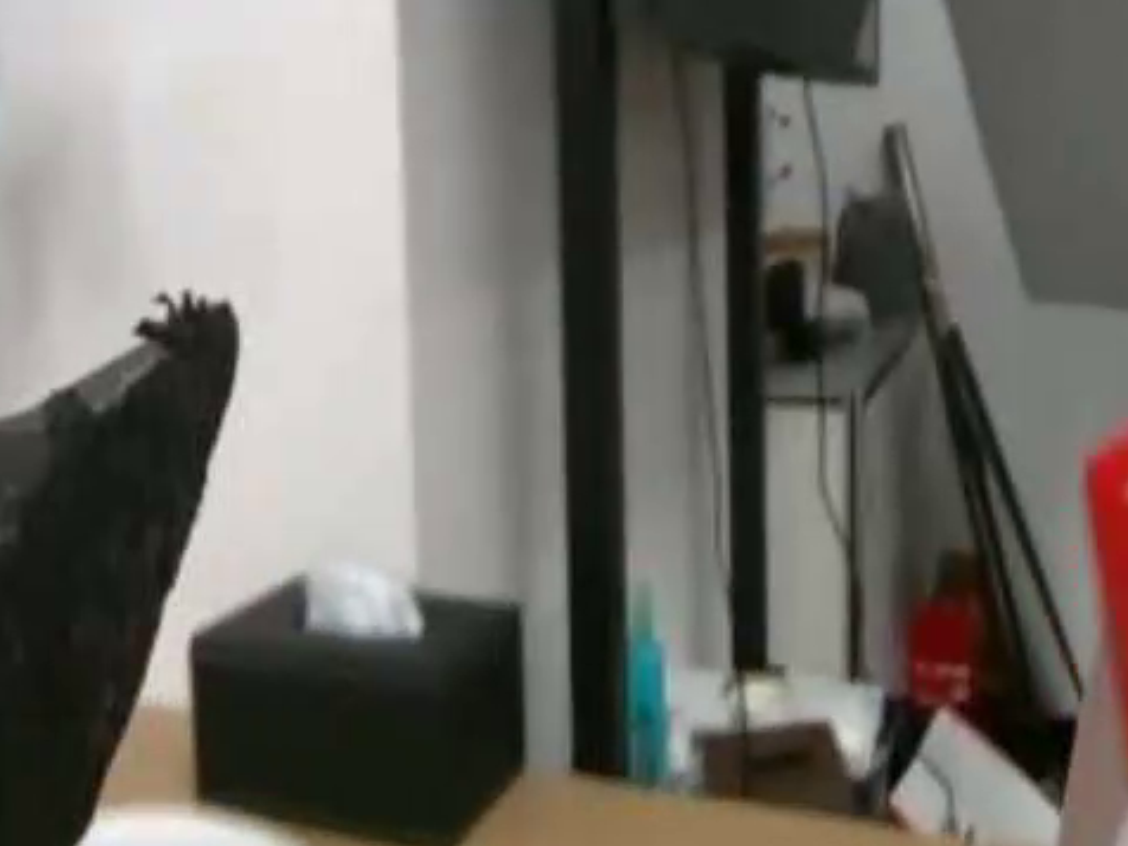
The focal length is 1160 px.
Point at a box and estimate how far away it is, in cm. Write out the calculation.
Pixel: (351, 735)
Endpoints: (192, 699), (522, 730)
Span in pixels = √((522 - 192)² + (730 - 699)²) = 331 px
True span ≈ 22.5 cm
Distance from the camera = focal length × true span / span in pixels = 1160 × 22.5 / 331 = 78.9 cm
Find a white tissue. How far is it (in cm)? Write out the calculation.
Pixel: (351, 598)
Endpoints: (306, 601), (415, 601)
Span in pixels = 415 - 306 = 109 px
True span ≈ 8.0 cm
Distance from the camera = focal length × true span / span in pixels = 1160 × 8.0 / 109 = 85.1 cm
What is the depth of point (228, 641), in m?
0.779
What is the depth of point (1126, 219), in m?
1.657
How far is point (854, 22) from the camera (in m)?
1.455
